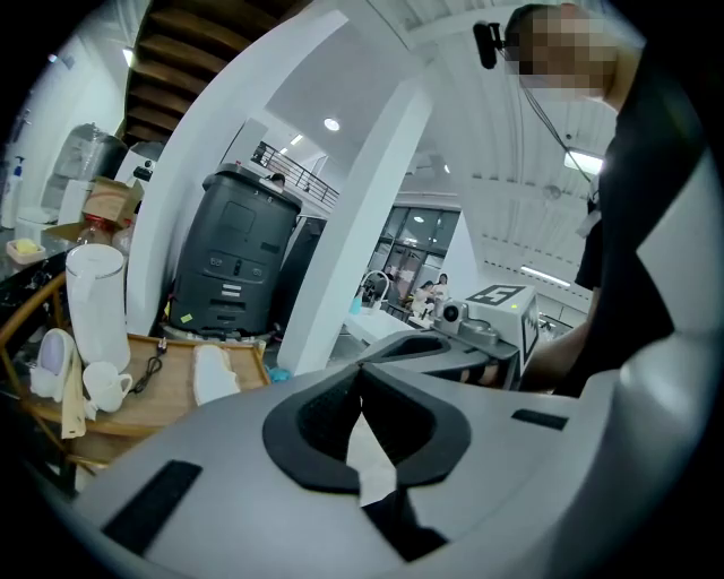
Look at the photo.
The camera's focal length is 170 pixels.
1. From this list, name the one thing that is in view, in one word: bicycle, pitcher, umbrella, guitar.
pitcher
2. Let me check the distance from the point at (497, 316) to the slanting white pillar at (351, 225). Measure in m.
0.76
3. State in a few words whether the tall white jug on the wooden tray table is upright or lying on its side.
Upright
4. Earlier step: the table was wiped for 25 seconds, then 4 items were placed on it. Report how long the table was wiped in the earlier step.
25 seconds
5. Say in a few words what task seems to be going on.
Setting up or handling a gripper device
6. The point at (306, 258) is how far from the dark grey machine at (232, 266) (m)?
0.55
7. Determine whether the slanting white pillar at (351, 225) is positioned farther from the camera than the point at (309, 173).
No
